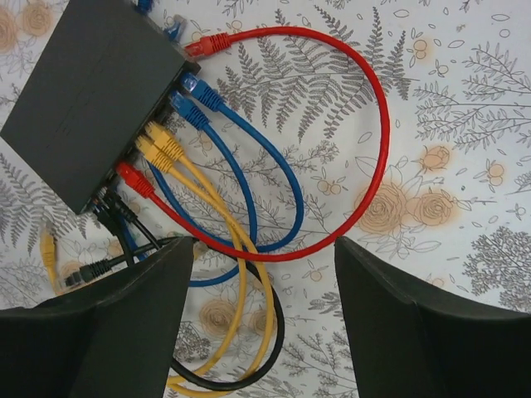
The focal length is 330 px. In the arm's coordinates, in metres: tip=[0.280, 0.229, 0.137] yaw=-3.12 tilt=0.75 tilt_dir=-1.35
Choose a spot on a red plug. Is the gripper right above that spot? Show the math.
Red plug: at (129, 174)
Spot straight below the gripper: (291, 205)
Gap right in the image ≈ -0.126 m
Gap up in the image ≈ 0.026 m
Image right, in the arm's axes = (cos(yaw), sin(yaw)) = (cos(-3.12), sin(-3.12)) = (-1.000, -0.022)
Image up, in the arm's axes = (-sin(yaw), cos(yaw)) = (0.022, -1.000)
Move = gap right * image right + gap up * image up = -0.126 * (-1.000, -0.022) + 0.026 * (0.022, -1.000) = (0.127, -0.023) m
Target = tip + move = (0.280, 0.229) + (0.127, -0.023) = (0.407, 0.206) m
Length of the move = sqrt(0.127^2 + (-0.023)^2) = 0.129 m
Lined up (within 0.02 m)? 0.129 >= 0.02, so no
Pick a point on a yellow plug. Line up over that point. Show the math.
Yellow plug: at (161, 136)
Spot straight below the gripper: (291, 205)
Gap right in the image ≈ -0.097 m
Gap up in the image ≈ 0.055 m
Image right, in the arm's axes = (cos(yaw), sin(yaw)) = (cos(-3.12), sin(-3.12)) = (-1.000, -0.022)
Image up, in the arm's axes = (-sin(yaw), cos(yaw)) = (0.022, -1.000)
Move = gap right * image right + gap up * image up = -0.097 * (-1.000, -0.022) + 0.055 * (0.022, -1.000) = (0.098, -0.053) m
Target = tip + move = (0.280, 0.229) + (0.098, -0.053) = (0.378, 0.176) m
Length of the move = sqrt(0.098^2 + (-0.053)^2) = 0.111 m
Already lined up (within 0.02 m)? 0.111 >= 0.02, so no
